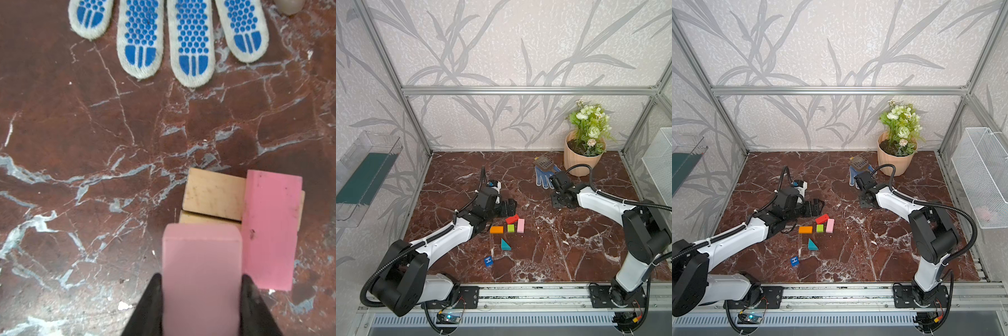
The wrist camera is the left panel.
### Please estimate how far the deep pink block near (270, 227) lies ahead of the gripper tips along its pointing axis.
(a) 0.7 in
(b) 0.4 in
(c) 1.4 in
(c) 1.4 in

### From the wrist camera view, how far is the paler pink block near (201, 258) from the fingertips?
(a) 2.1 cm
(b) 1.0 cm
(a) 2.1 cm

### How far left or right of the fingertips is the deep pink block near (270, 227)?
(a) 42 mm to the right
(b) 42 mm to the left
(a) 42 mm to the right

